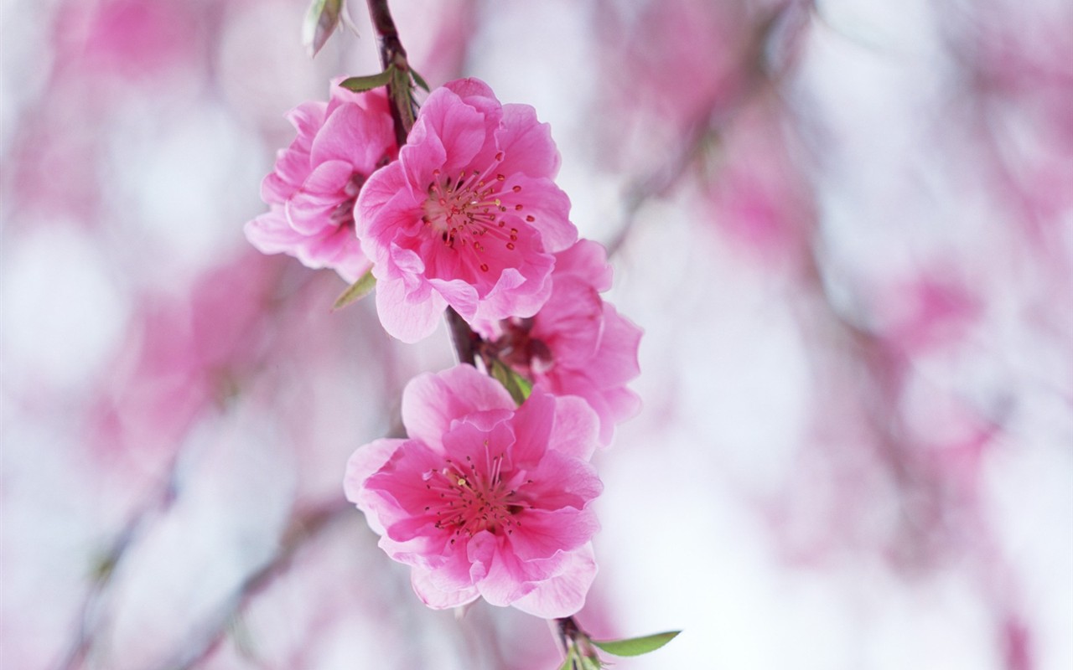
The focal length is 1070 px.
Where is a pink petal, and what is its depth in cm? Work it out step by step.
Location: (448, 400)
Edges: (402, 415), (501, 385)
Span in the image = sqrt((501 - 402)^2 + (415 - 385)^2) = 103 px
Physical span ≈ 1.7 cm
Depth = focal length * physical span / span in the image = 1070 * 1.7 / 103 = 17.7 cm
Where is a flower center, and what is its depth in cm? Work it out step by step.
Location: (472, 213)
Edges: (437, 169), (495, 255)
Span in the image = sqrt((495 - 437)^2 + (255 - 169)^2) = 104 px
Physical span ≈ 1.7 cm
Depth = focal length * physical span / span in the image = 1070 * 1.7 / 104 = 17.5 cm
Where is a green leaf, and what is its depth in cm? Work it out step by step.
Location: (636, 643)
Edges: (593, 643), (681, 631)
Span in the image = sqrt((681 - 593)^2 + (643 - 631)^2) = 89 px
Physical span ≈ 1.4 cm
Depth = focal length * physical span / span in the image = 1070 * 1.4 / 89 = 16.8 cm
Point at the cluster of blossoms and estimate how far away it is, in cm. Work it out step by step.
Location: (516, 311)
Edges: (379, 92), (546, 615)
Span in the image = sqrt((546 - 379)^2 + (615 - 92)^2) = 549 px
Physical span ≈ 9.0 cm
Depth = focal length * physical span / span in the image = 1070 * 9.0 / 549 = 17.5 cm
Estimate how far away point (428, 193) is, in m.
0.175
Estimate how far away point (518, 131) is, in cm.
17.6
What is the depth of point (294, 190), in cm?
18.3
